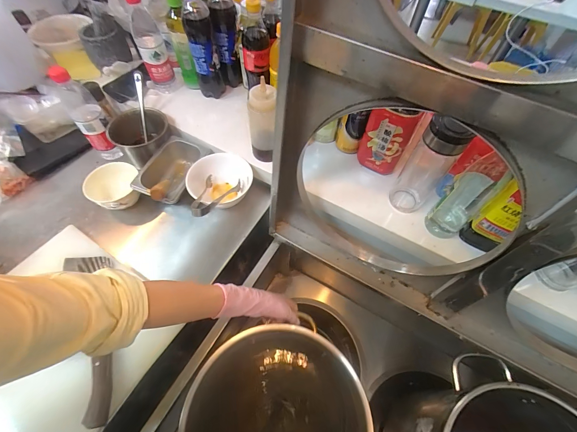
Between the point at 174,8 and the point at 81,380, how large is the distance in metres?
0.794

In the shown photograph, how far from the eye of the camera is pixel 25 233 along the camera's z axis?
627 millimetres

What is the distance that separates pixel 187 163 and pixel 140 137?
0.148m

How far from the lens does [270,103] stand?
1.707 ft

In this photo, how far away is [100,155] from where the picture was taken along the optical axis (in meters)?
0.722

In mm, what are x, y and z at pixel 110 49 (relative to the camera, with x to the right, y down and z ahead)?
(-481, -449, 751)

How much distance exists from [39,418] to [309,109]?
62.9cm

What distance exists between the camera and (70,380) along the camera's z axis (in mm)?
461

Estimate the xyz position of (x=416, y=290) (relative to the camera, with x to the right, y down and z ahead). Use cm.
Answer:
(26.1, 15.3, 57.1)

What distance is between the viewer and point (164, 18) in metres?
0.720

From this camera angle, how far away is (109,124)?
0.688 meters

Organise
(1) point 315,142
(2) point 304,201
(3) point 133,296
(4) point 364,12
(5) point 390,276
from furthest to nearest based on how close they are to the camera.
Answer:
(1) point 315,142, (5) point 390,276, (2) point 304,201, (3) point 133,296, (4) point 364,12

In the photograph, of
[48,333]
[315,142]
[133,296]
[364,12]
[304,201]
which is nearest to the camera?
[48,333]

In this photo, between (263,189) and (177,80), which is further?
(177,80)

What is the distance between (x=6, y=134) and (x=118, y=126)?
278 mm

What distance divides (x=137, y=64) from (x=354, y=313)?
3.308ft

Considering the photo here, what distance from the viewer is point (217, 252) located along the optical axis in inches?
26.81

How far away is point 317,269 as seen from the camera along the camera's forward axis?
2.928 ft

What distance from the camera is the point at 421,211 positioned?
58.5 centimetres

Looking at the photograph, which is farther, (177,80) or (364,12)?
(177,80)

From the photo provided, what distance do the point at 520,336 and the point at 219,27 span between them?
926mm

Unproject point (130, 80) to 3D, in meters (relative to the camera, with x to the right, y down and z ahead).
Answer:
(-0.519, -0.444, 0.913)

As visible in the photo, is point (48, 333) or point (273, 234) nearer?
point (48, 333)
